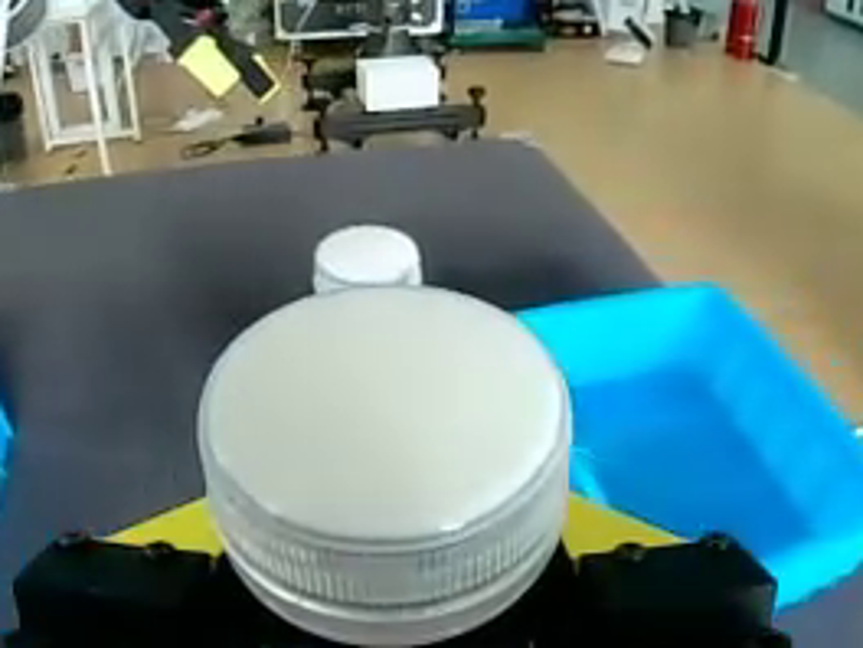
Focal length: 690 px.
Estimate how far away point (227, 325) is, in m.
0.53
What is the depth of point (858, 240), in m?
2.17
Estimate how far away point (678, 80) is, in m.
3.59
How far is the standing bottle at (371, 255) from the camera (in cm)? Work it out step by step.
Physical span ≈ 3.9 cm
Opposite edges: (316, 260), (420, 252)
Span in the image = √((420 - 316)² + (260 - 252)²) = 104 px
Distance from the camera = focal length · physical span / span in the image = 690 · 3.9 / 104 = 25.9 cm
